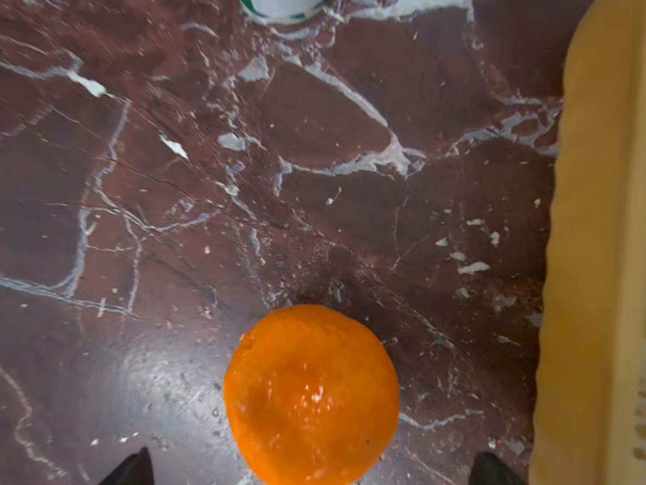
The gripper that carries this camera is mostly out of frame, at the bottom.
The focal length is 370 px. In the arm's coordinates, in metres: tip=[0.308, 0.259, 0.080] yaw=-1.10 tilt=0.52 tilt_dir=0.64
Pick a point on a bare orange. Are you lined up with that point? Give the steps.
Bare orange: at (310, 400)
Spot straight below the gripper: (317, 432)
Gap right in the image ≈ -0.003 m
Gap up in the image ≈ 0.009 m
Image right, in the arm's axes = (cos(yaw), sin(yaw)) = (cos(-1.10), sin(-1.10)) = (0.454, -0.891)
Image up, in the arm's axes = (-sin(yaw), cos(yaw)) = (0.891, 0.454)
Move = gap right × image right + gap up × image up = -0.003 × (0.454, -0.891) + 0.009 × (0.891, 0.454) = (0.007, 0.007) m
Target = tip + move = (0.308, 0.259) + (0.007, 0.007) = (0.315, 0.266) m
Length of the move = √(0.007² + 0.007²) = 0.010 m
Lined up (within 0.02 m)? 0.010 < 0.02, so yes
